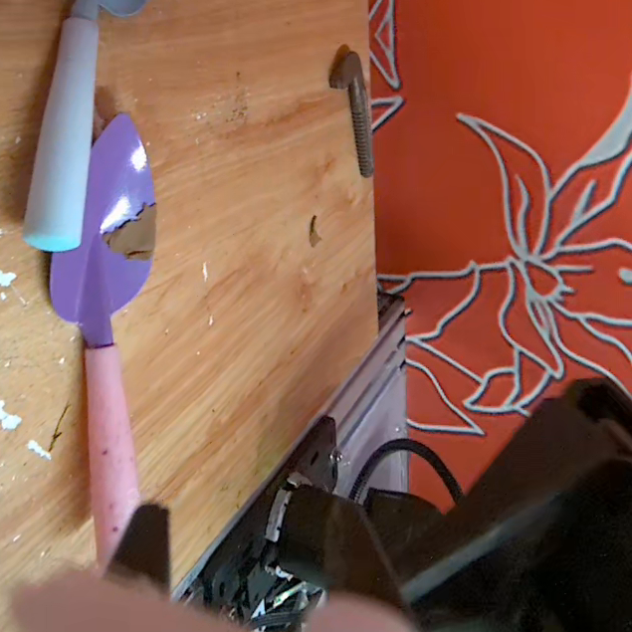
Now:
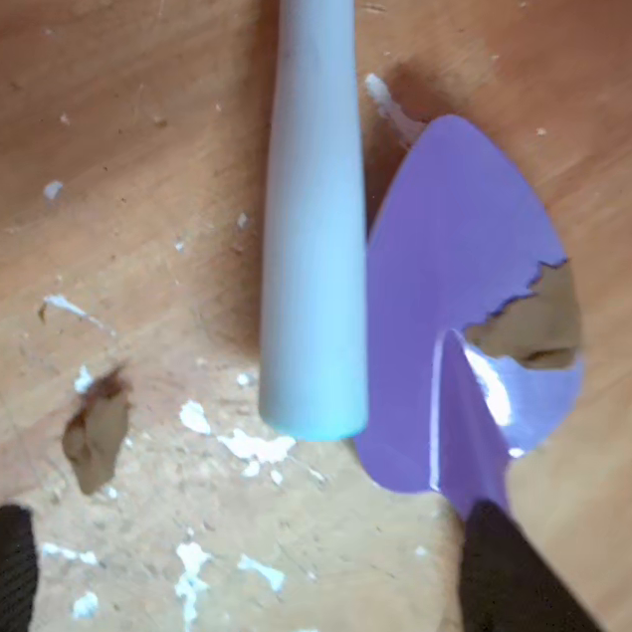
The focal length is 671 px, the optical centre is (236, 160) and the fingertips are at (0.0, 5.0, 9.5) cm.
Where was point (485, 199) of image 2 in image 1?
[131, 160]
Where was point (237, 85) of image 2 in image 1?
[31, 68]
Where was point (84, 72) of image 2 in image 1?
out of view
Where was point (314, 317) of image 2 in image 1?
[65, 185]
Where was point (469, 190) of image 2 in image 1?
[126, 153]
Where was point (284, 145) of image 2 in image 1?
[58, 98]
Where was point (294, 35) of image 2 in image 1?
[70, 50]
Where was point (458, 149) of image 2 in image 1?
[127, 130]
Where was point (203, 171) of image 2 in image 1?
[6, 106]
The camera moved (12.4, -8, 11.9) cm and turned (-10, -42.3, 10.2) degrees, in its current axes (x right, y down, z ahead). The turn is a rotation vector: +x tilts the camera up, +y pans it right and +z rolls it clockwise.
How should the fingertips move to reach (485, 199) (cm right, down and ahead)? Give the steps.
In image 1: (131, 160)
Lens distortion: small
Corrected for the turn = (131, 160) rotated by (10, 42.3, -10.2) degrees = (669, -5)
Parallax in y = -5 - 199 = -204 px
Pixels from centre = -5 - 160 = -165 px
Depth = (focal length * move down - pixels from centre * move ahead) / parallax = (671 * (-8) - (-165) * 11.9) / (-204) = (-5368 - (-1963.5)) / (-204) = -3404.5 / (-204) = 16.7 cm
Right of the camera = (x - centre x) * depth / focal length = (485 - 236) * 16.7 / 671 = 6.2 cm
Down from the camera = (y - centre y) * depth / focal length = (199 - 160) * 16.7 / 671 = 1.0 cm
From the fingertips = (right, down, depth) - fingertips = (6.2, 1.0, 16.7) - (0.0, 5.0, 9.5) = (6.2, -4.0, 7.2) cm
If I closed now, would that point be between the fingertips? no
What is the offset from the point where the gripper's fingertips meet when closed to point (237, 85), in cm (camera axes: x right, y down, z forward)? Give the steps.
In image 1: (31, 68)
Lens distortion: small
Corrected for the turn = (31, 68) rotated by (10, 42.3, -10.2) degrees = (526, -75)
Parallax in x = 526 - 237 = 289 px
Pixels from centre = 526 - 236 = 290 px
Depth = (focal length * move right - pixels from centre * move ahead) / parallax = (671 * 12.4 - 290 * 11.9) / 289 = (8320.4 - 3451) / 289 = 4869.4 / 289 = 16.8 cm
Right of the camera = (x - centre x) * depth / focal length = (237 - 236) * 16.8 / 671 = 0.0 cm
Down from the camera = (y - centre y) * depth / focal length = (85 - 160) * 16.8 / 671 = -1.9 cm
From the fingertips = (right, down, depth) - fingertips = (0.0, -1.9, 16.8) - (0.0, 5.0, 9.5) = (0.0, -6.9, 7.3) cm
If I closed now, would that point be between the fingertips? no
